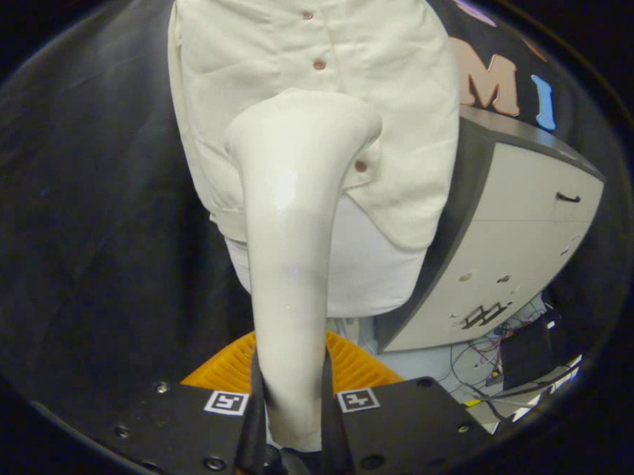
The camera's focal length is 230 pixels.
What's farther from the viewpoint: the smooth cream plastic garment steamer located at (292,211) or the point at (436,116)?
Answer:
The point at (436,116).
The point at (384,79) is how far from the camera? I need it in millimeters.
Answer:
208 mm.
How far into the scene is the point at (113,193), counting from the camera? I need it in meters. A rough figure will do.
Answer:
0.31 m.
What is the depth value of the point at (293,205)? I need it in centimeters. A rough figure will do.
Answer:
9 cm.
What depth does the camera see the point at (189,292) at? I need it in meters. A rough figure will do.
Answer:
0.53 m.
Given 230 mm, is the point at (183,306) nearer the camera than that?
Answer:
No.
